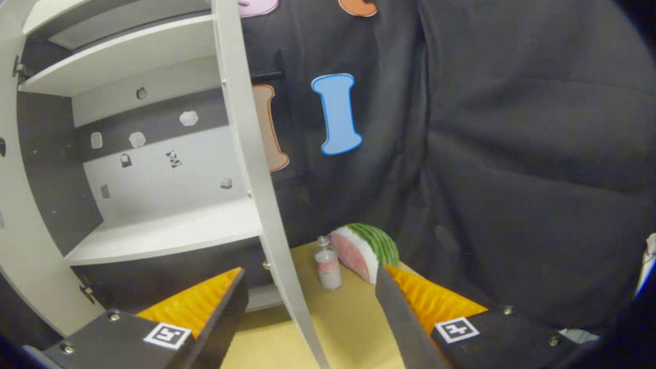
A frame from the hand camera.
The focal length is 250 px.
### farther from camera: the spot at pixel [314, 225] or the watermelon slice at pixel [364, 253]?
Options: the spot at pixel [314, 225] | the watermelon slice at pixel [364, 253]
the spot at pixel [314, 225]

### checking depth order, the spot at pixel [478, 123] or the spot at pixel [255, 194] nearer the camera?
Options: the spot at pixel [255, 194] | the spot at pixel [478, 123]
the spot at pixel [255, 194]

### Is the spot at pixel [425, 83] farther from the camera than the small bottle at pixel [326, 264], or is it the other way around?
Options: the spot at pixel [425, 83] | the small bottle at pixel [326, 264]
the spot at pixel [425, 83]

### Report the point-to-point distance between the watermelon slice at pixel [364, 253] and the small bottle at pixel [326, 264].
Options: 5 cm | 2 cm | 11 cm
11 cm

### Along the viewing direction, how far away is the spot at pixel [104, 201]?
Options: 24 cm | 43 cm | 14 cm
43 cm

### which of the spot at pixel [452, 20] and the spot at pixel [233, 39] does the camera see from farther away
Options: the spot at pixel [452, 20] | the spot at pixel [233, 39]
the spot at pixel [452, 20]

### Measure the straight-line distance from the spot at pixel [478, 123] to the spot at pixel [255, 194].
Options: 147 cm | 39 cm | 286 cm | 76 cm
76 cm

